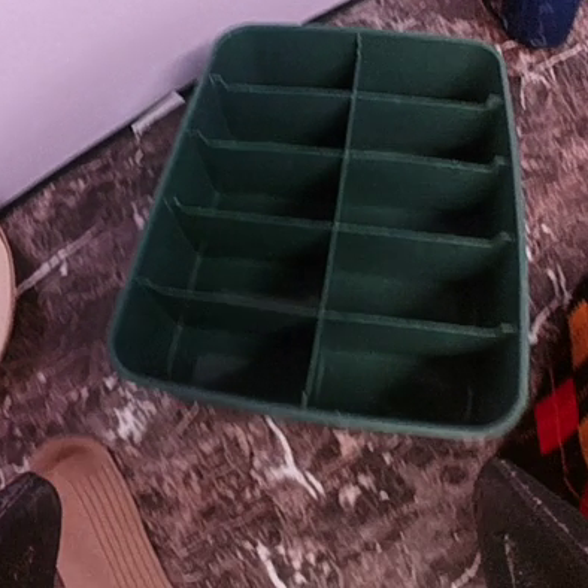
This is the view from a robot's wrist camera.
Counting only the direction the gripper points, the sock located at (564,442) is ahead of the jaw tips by 14 cm.
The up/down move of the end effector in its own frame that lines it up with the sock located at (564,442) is 16 cm down.
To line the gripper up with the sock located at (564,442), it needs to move 20 cm to the right.
